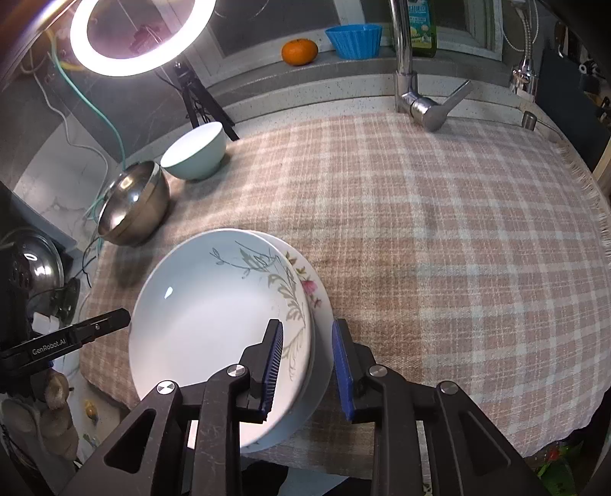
How far apart are the spot at pixel (350,293) and the spot at pixel (208,294) in real space, point to point?
A. 0.273 m B. 0.061 m C. 0.129 m D. 0.577 m

C. 0.129 m

How far apart are the spot at pixel (243,176) and the spot at pixel (426,113) in real space, point to point?
A. 0.259 m B. 0.476 m

A. 0.259 m

How far apart are the spot at pixel (218,293) and the spot at pixel (249,398) in real space, point to point?
A. 0.037 m B. 0.147 m C. 0.074 m

B. 0.147 m

Can you tell if the spot at pixel (426,113) is closer to the camera than the spot at pixel (249,398)?
A. Yes B. No

B. No

How far from the camera would you say the spot at pixel (243,176) is?
A. 0.116 m B. 0.185 m C. 0.297 m D. 0.477 m

C. 0.297 m

Which is more close to camera, the spot at pixel (350,293) or the spot at pixel (448,371)?
A. the spot at pixel (350,293) B. the spot at pixel (448,371)

B. the spot at pixel (448,371)

Would the spot at pixel (208,294) be more than 0.09 m from the camera in this shot?
A. Yes B. No

A. Yes

